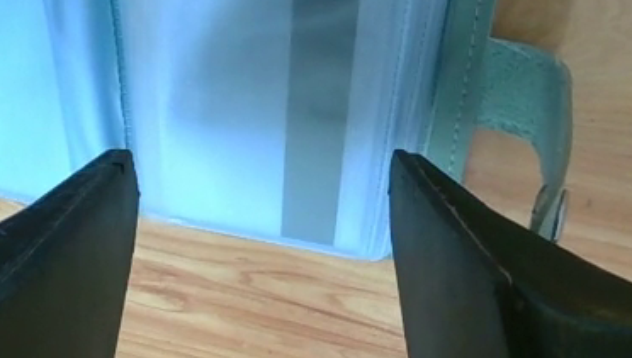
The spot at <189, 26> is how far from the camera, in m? The spot at <189, 26> sits about 0.145m away.
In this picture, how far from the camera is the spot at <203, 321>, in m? It's about 0.221m away.
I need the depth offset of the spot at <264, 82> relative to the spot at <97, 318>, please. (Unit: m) I'd say 0.031m.
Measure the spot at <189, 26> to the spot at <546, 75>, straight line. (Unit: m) Roughly 0.072m in a straight line.
